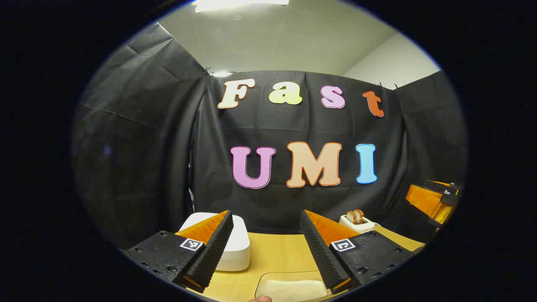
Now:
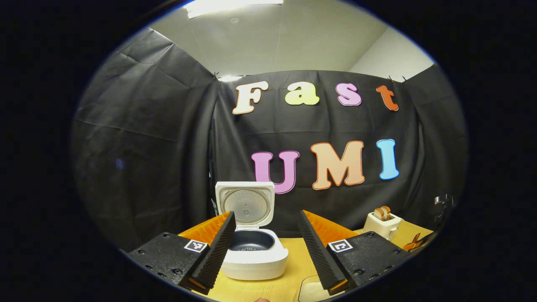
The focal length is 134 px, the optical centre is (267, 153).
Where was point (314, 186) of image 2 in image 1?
[288, 184]
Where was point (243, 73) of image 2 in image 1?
[234, 70]
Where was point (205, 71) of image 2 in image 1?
[197, 66]
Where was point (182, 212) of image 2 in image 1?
[159, 198]
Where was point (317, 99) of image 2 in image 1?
[300, 99]
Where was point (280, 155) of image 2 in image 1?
[257, 150]
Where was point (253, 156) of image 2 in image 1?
[232, 149]
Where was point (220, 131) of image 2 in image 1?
[203, 123]
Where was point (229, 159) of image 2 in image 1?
[209, 151]
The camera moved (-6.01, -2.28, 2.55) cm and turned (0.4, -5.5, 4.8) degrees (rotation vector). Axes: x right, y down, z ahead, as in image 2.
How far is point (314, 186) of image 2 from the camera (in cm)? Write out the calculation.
Same point in image 1: (288, 184)
Lens distortion: too large to triangulate
Depth ≈ 69.8 cm
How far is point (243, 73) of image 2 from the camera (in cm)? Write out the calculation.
Same point in image 1: (234, 70)
Lens distortion: too large to triangulate
Depth ≈ 100.2 cm
